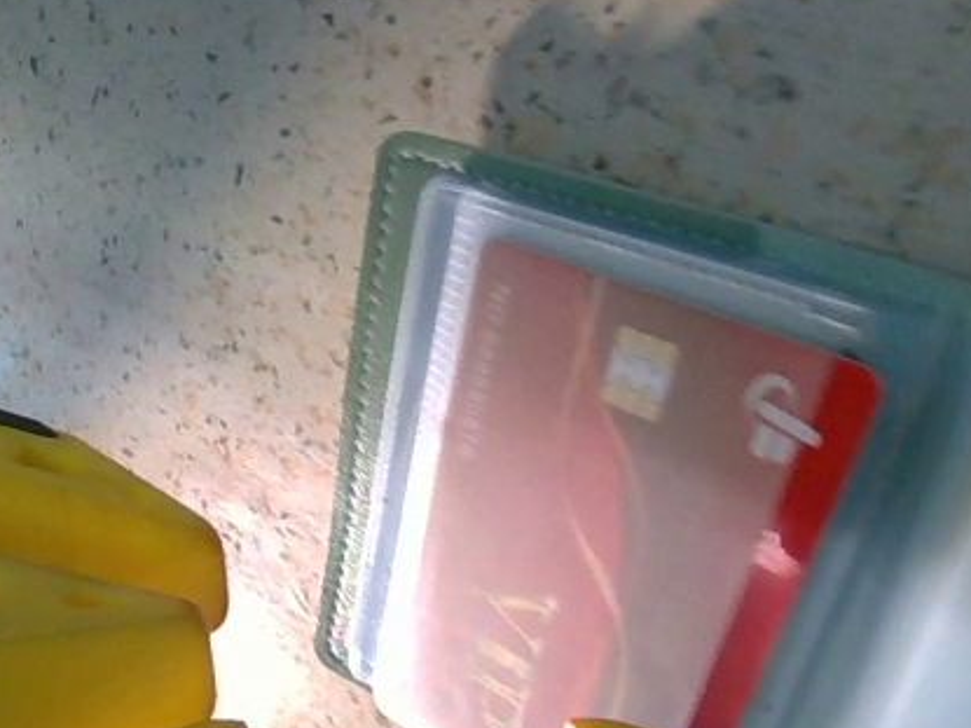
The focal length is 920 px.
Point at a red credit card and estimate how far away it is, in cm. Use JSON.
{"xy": [651, 452], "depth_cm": 11.9}
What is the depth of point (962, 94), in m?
0.10
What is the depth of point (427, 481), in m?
0.15
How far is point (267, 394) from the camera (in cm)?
18.6
